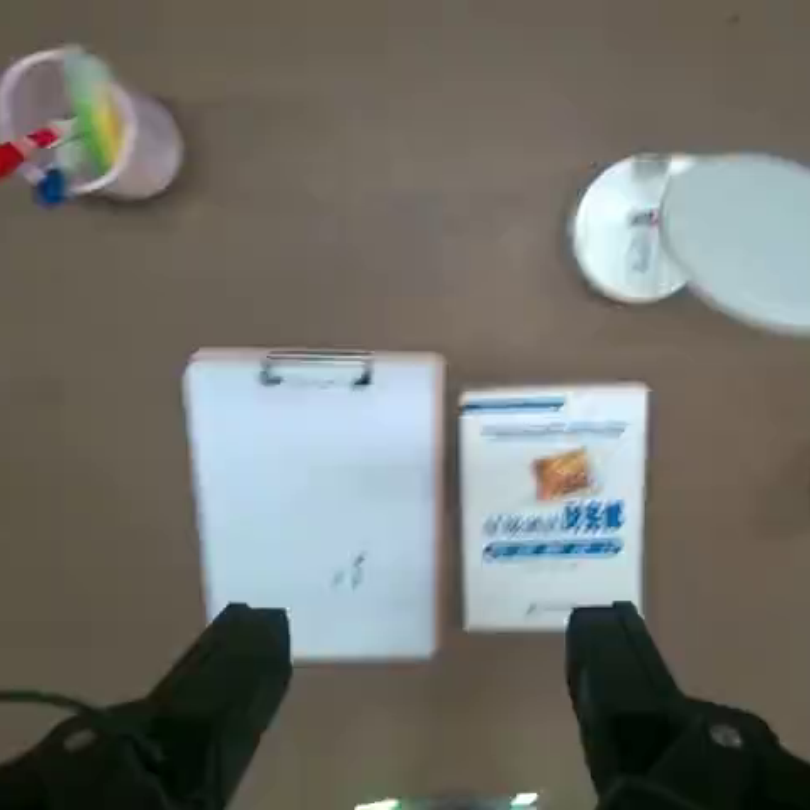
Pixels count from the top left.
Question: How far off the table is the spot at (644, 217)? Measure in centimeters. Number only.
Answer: 2.7

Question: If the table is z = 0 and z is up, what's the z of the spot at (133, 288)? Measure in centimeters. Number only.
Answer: 0.0

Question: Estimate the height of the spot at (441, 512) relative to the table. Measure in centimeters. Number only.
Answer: 0.0

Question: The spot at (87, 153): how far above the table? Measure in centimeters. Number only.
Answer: 7.0

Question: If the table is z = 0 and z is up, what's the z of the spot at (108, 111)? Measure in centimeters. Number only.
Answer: 9.2

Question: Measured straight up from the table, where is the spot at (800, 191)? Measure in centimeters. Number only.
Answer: 24.8

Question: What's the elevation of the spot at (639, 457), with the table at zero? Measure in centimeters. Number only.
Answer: 1.5

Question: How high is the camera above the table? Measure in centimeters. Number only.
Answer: 58.7

